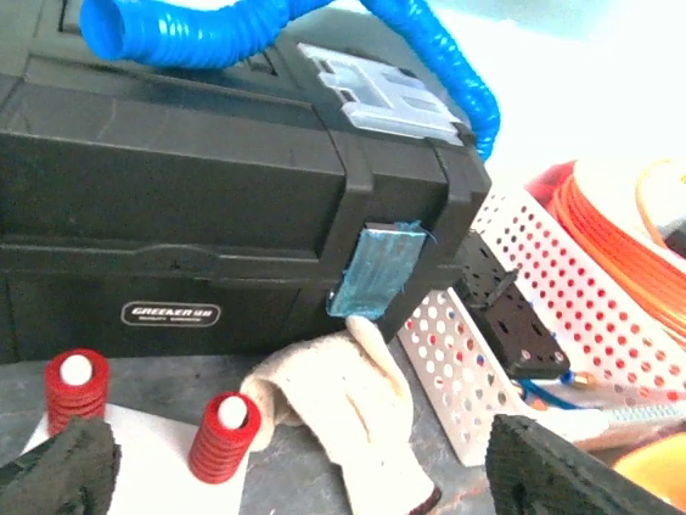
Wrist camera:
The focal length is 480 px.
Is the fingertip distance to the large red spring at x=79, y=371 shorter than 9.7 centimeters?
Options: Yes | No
No

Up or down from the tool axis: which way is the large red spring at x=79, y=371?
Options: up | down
down

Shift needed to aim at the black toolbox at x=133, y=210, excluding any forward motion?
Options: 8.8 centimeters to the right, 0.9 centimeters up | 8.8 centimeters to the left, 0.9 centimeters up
8.8 centimeters to the left, 0.9 centimeters up

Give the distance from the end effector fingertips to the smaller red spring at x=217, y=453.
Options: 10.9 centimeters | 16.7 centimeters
16.7 centimeters

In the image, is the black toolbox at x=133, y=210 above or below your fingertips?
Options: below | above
above

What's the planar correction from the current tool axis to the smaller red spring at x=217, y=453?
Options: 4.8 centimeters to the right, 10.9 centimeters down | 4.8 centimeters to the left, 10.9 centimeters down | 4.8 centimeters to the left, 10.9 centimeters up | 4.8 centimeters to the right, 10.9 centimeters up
4.8 centimeters to the left, 10.9 centimeters down

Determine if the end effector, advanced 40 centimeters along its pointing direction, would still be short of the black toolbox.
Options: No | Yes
No

